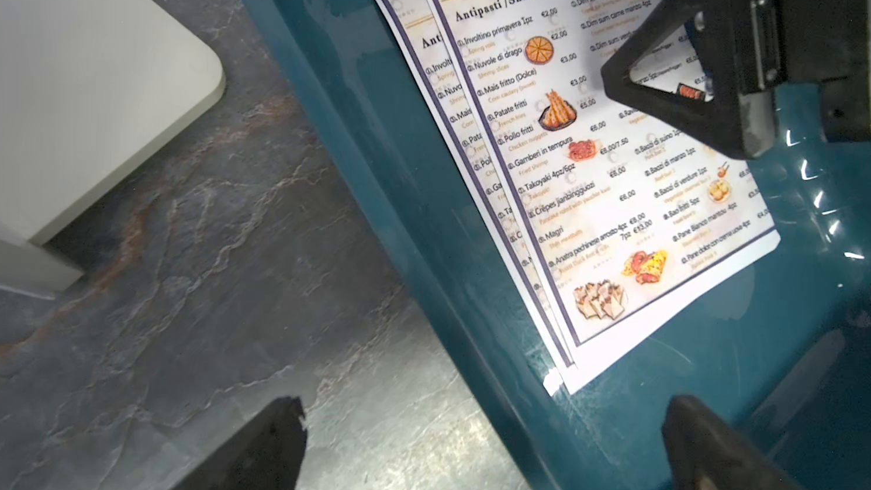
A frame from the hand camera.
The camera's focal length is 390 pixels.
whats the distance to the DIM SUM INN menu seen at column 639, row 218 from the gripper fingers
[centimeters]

15.3

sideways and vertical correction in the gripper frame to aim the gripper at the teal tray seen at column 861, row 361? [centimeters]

right by 21.0; down by 8.3

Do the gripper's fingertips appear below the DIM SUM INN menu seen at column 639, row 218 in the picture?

yes

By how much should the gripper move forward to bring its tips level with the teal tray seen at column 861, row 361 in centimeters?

9.0

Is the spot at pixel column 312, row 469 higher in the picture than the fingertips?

no

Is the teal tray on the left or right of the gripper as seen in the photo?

right

